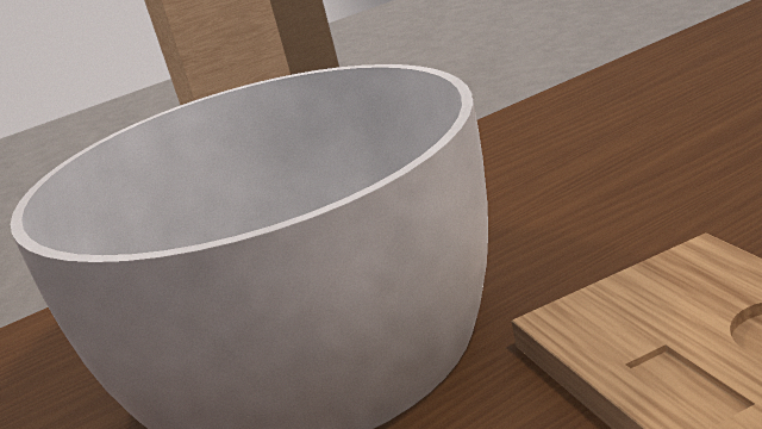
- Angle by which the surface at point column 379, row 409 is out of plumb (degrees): 22
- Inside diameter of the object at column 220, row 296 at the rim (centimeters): 20.3
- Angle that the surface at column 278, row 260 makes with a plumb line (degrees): 0
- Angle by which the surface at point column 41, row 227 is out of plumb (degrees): 0
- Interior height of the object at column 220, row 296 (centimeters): 10.8
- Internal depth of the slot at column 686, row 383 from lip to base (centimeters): 0.3
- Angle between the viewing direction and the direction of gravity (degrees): 66
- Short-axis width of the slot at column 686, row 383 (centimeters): 2.0
